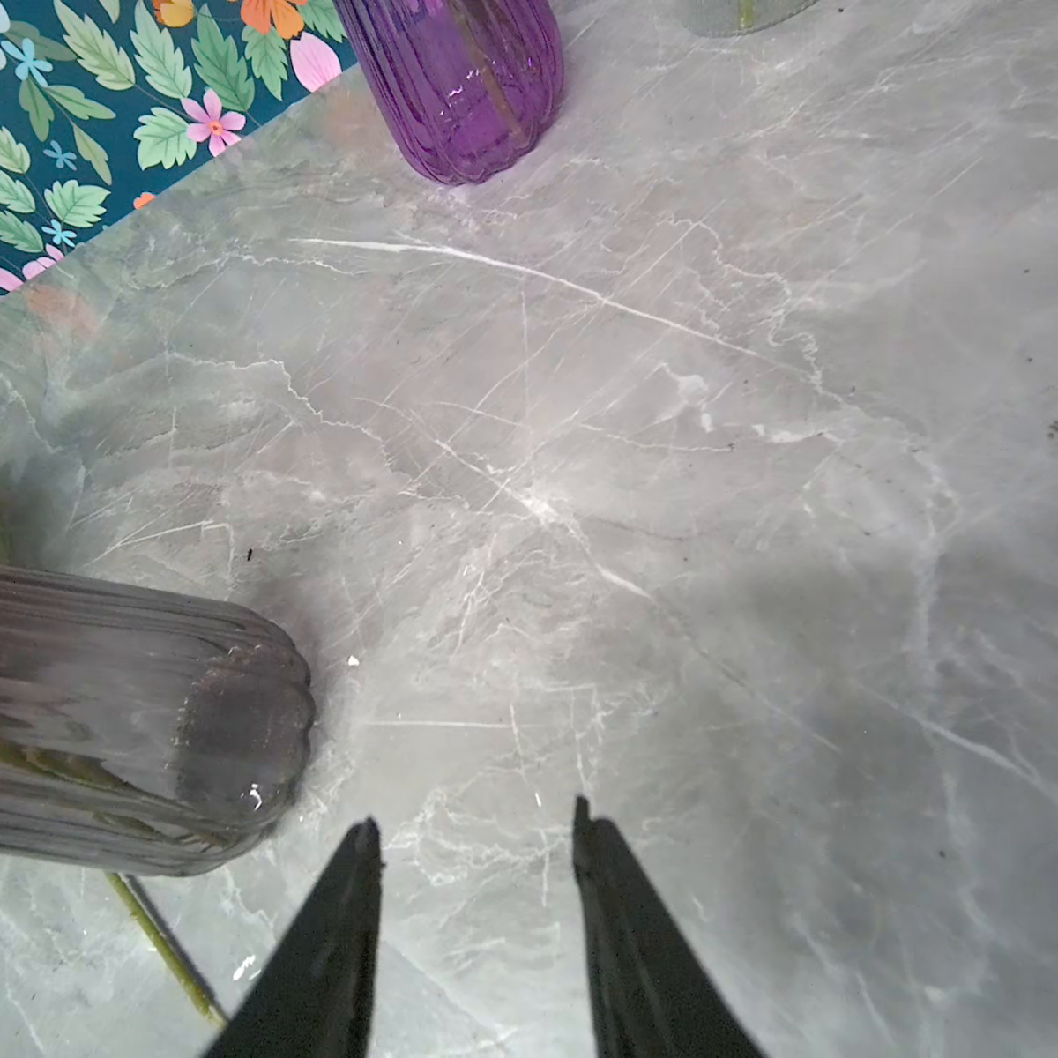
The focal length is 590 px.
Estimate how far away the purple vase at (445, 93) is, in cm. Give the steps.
Physical span ≈ 10.5 cm
Edge pixels: (373, 93), (564, 93)
Apparent span = 564 - 373 = 191 px
Distance = focal length * physical span / apparent span = 590 * 10.5 / 191 = 32.4 cm
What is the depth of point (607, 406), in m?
0.250
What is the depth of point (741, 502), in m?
0.208
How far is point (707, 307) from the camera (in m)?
0.245
